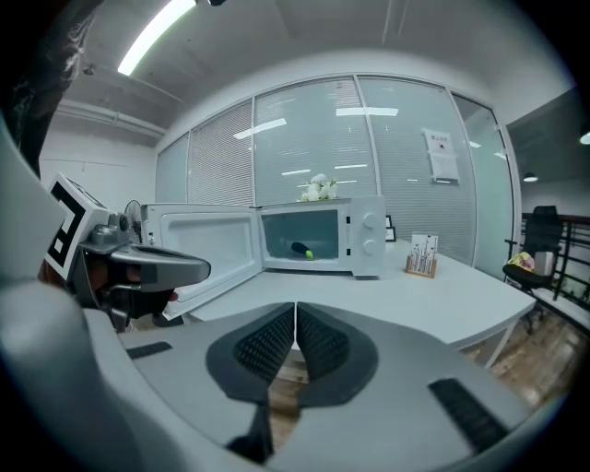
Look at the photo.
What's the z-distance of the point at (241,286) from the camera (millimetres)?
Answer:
About 414 mm.
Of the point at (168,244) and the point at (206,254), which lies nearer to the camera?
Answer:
The point at (168,244).
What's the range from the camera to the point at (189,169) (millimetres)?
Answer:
About 1511 mm.
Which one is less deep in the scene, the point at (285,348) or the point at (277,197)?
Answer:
The point at (285,348).
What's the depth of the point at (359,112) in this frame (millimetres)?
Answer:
About 905 mm.
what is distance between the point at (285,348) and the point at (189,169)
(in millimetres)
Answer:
About 2222 mm.
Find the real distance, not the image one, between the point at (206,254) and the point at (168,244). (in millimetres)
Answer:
About 103 mm.
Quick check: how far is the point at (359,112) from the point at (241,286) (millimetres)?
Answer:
About 1498 mm.
